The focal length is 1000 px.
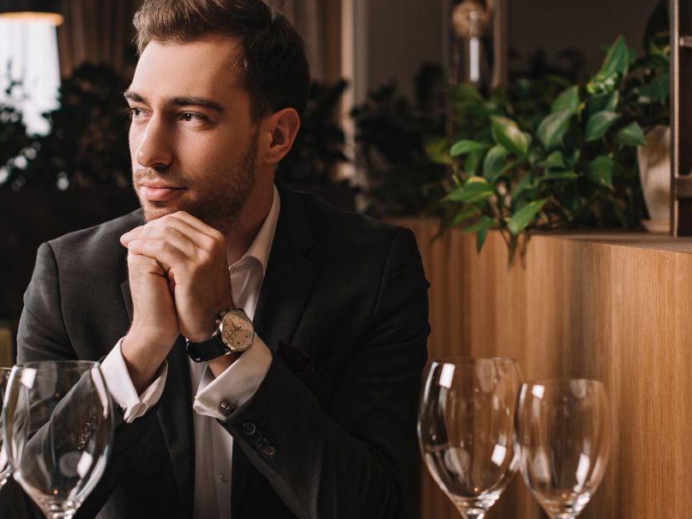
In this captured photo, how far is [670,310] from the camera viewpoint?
1.13 metres

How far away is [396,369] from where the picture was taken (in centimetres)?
154

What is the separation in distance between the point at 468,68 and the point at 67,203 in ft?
5.70

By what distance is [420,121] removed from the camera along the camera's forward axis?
13.4 ft

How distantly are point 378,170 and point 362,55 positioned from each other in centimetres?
162

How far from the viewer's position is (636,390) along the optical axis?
1223mm

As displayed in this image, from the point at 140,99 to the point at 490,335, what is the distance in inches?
37.4

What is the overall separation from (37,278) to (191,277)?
42cm

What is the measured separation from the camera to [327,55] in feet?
24.7

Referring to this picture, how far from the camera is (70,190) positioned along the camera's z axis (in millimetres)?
3281

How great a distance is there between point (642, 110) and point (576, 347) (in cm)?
55

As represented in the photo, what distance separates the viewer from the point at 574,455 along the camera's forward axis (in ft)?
2.85

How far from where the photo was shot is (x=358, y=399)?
4.85 feet

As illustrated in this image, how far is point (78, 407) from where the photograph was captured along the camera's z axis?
87 cm

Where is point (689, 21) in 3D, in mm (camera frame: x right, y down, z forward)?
(516, -357, 1524)

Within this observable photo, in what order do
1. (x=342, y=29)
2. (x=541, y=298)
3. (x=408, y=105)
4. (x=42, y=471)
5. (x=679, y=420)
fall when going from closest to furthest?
(x=42, y=471) → (x=679, y=420) → (x=541, y=298) → (x=408, y=105) → (x=342, y=29)

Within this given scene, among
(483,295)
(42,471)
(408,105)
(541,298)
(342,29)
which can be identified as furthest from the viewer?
(342,29)

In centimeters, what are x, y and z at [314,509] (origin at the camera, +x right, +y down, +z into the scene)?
(-4, 33, 131)

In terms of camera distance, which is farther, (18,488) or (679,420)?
(18,488)

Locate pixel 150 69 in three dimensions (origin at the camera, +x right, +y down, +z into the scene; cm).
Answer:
(-28, -27, 140)

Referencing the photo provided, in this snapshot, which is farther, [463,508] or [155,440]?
[155,440]

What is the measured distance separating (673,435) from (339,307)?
1.93 ft
